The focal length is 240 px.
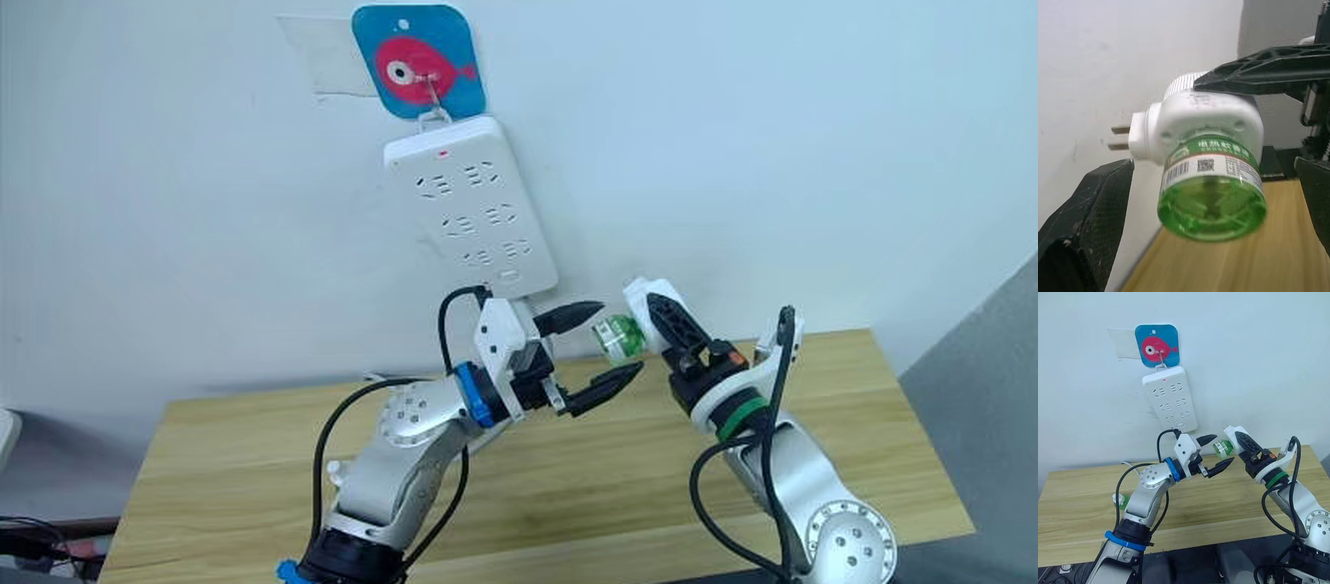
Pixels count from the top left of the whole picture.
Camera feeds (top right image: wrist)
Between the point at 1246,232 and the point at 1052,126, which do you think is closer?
the point at 1246,232

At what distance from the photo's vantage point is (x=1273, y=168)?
138 millimetres

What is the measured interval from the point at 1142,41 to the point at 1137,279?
0.247 m

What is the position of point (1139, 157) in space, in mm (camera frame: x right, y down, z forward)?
(-20, 5, 112)

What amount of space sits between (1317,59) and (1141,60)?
16.7 cm

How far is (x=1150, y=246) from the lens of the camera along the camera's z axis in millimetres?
302

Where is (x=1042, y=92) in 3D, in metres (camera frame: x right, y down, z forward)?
(-0.084, -0.032, 0.145)

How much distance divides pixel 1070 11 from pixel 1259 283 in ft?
0.990

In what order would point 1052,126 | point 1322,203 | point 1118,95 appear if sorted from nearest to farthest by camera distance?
point 1322,203, point 1052,126, point 1118,95

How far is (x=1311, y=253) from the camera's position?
292 mm

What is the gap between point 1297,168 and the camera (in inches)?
3.83

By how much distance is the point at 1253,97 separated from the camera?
110 mm

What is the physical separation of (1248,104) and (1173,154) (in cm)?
3.8

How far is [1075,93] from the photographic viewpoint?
166 mm

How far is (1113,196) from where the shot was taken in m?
0.079

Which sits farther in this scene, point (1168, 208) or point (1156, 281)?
point (1156, 281)

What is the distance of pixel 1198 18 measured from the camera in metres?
0.336

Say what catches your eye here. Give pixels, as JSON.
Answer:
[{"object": "green liquid bottle", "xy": [1211, 195]}]
